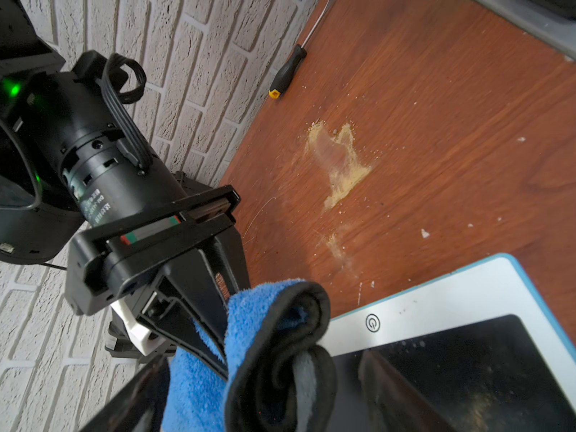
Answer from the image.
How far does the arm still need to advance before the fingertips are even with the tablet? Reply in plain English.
The approach depth from the fingertips to the tablet is about 3.6 centimetres.
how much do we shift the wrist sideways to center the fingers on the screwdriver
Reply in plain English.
Relative to the jaws, the side-to-side position of the screwdriver is 2.7 centimetres right.
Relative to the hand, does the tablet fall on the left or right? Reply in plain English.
With the gripper as reference, the tablet sits to the right.
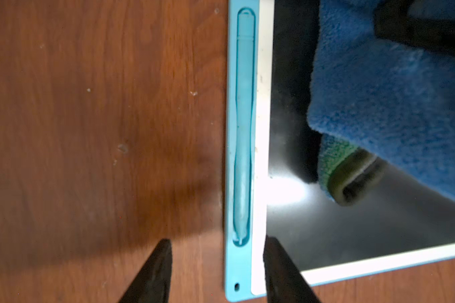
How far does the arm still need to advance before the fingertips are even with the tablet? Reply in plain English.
The approach depth from the fingertips to the tablet is about 4.7 centimetres.
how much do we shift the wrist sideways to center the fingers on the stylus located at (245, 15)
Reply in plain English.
Relative to the jaws, the side-to-side position of the stylus is 1.4 centimetres right.
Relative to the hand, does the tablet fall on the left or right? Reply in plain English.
With the gripper as reference, the tablet sits to the right.
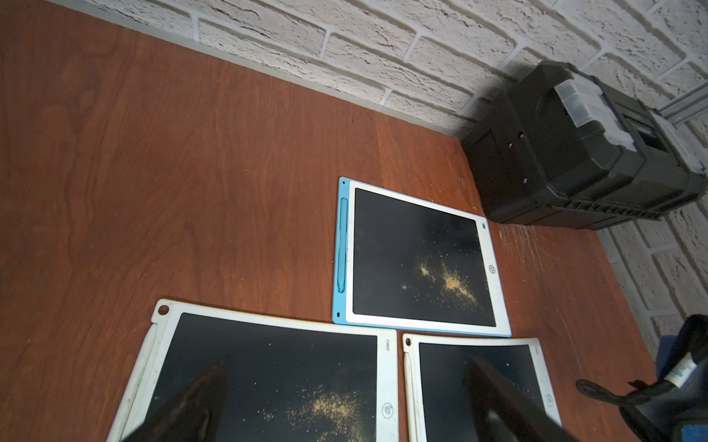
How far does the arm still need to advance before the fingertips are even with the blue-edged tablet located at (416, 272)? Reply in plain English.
The approach depth from the fingertips to the blue-edged tablet located at (416, 272) is about 22.1 centimetres.
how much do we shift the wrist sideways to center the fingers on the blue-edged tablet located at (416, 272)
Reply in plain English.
Relative to the jaws, the side-to-side position of the blue-edged tablet located at (416, 272) is 9.6 centimetres right.
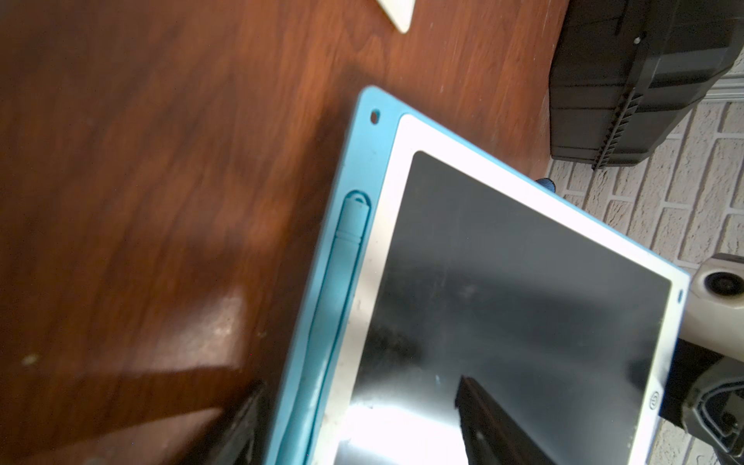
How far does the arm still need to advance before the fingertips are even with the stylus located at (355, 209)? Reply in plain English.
The approach depth from the fingertips to the stylus is about 1.4 centimetres.
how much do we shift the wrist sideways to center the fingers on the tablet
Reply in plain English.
Relative to the jaws, the side-to-side position of the tablet is 4.2 centimetres right.
